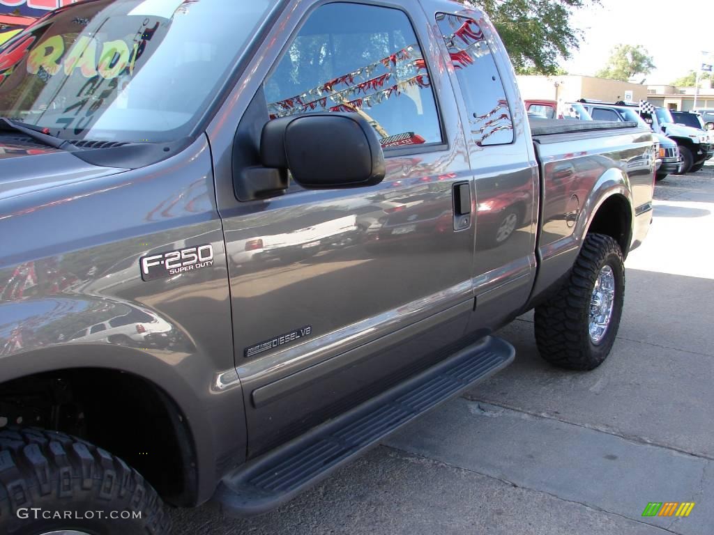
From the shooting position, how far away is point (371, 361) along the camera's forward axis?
250 cm

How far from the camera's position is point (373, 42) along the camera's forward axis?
2596 millimetres

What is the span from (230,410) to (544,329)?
8.23 ft

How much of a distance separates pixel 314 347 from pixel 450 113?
122 cm

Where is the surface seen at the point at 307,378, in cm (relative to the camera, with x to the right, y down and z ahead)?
(-16, 36, 219)

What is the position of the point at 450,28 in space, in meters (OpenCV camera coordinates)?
(0.41, -1.05, 2.98)

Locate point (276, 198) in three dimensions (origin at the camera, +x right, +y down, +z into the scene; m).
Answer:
(-0.24, -0.21, 2.01)

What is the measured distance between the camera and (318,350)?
2215 millimetres

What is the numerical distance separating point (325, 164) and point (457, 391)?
1.44 meters

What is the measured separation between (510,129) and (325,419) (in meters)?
1.69

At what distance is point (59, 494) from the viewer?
5.15ft

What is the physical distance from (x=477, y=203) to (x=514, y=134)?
23.6 inches

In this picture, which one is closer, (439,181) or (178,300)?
(178,300)

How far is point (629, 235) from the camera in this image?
14.5ft

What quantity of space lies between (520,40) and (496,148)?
16372 mm

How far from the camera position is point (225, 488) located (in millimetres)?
2072

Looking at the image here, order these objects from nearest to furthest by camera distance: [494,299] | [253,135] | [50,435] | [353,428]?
[50,435], [253,135], [353,428], [494,299]

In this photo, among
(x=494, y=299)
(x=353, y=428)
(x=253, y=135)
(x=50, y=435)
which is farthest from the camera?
(x=494, y=299)

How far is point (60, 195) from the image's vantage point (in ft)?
5.16

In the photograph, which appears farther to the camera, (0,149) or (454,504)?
(454,504)

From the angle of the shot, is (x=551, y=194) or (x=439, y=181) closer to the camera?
(x=439, y=181)

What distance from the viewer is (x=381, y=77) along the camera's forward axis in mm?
2600

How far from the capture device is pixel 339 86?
7.93ft
